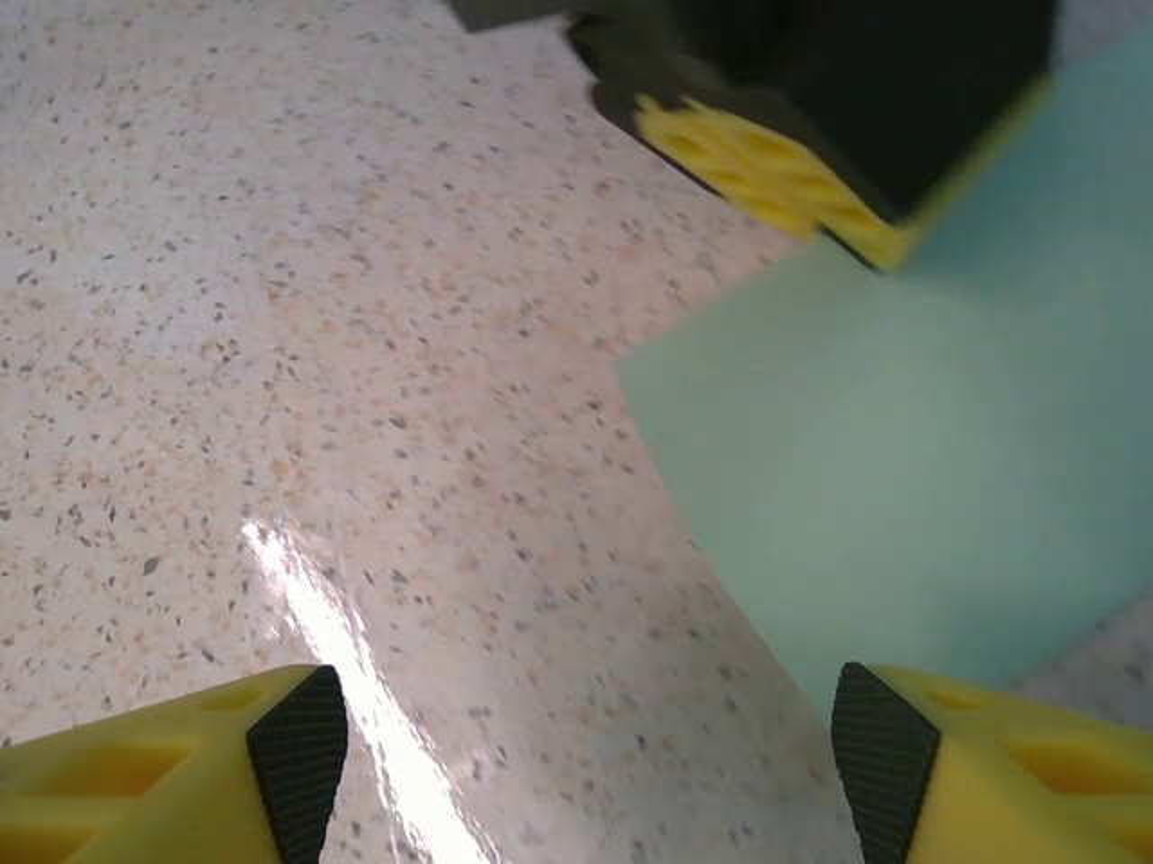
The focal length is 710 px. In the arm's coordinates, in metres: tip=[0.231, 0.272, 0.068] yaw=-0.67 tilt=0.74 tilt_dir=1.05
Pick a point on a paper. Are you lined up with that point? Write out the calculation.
Paper: at (937, 468)
Going straight down, the gripper lands at: (627, 674)
Gap right in the picture ≈ 0.068 m
Gap up in the picture ≈ 0.042 m
Picture right, in the arm's axes = (cos(yaw), sin(yaw)) = (cos(-0.67), sin(-0.67)) = (0.784, -0.621)
Picture up, in the arm's axes = (-sin(yaw), cos(yaw)) = (0.621, 0.784)
Move = gap right × picture right + gap up × picture up = 0.068 × (0.784, -0.621) + 0.042 × (0.621, 0.784) = (0.079, -0.009) m
Goal = tip + move = (0.231, 0.272) + (0.079, -0.009) = (0.310, 0.263) m
Length of the move = √(0.079² + (-0.009)²) = 0.080 m
Lined up (within 0.02 m)? 0.080 ≥ 0.02, so no
